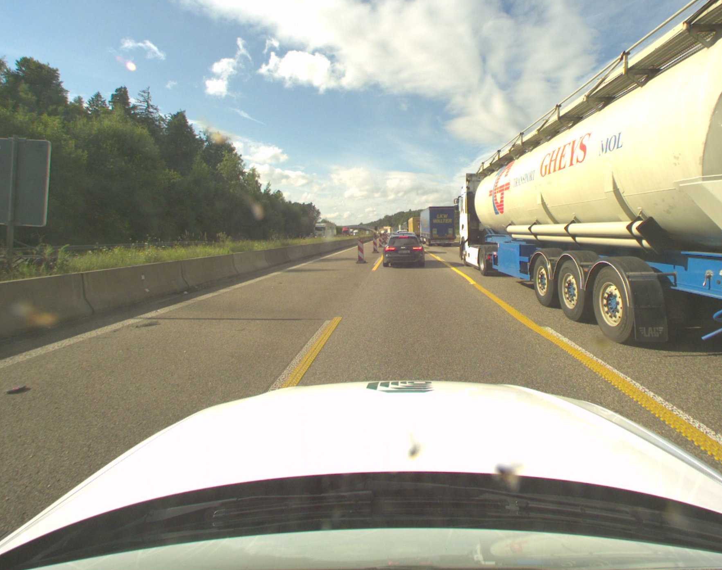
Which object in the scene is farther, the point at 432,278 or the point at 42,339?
the point at 432,278

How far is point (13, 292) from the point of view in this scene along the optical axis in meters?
6.95

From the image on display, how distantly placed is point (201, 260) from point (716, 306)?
12.6 m

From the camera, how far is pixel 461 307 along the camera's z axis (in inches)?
315

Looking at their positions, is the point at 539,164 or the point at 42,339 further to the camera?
the point at 539,164

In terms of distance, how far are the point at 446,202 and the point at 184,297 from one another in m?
31.7

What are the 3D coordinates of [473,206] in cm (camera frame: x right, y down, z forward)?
(466, -321, 1585)

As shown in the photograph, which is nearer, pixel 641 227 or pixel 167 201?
pixel 641 227

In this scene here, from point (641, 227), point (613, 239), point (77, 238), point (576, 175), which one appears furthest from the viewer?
point (77, 238)

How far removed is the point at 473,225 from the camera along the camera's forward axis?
52.2 feet

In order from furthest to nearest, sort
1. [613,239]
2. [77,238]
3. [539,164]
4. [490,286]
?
[77,238], [490,286], [539,164], [613,239]

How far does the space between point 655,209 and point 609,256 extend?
1921mm

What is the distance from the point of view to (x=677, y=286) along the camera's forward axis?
4.65 metres

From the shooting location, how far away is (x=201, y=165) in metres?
58.8

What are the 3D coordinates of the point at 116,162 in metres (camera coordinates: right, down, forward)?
(-23.04, -11.61, 38.56)

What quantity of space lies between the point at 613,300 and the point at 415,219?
60905mm

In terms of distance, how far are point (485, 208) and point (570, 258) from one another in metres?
6.16

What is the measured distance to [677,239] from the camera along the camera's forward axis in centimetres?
472

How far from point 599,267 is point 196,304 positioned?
26.0ft

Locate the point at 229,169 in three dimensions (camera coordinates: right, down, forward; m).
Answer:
(-21.64, -19.07, 66.03)

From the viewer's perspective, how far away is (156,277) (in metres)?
10.6

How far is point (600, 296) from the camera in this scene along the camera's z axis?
219 inches

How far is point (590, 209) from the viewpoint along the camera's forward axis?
5.94 meters
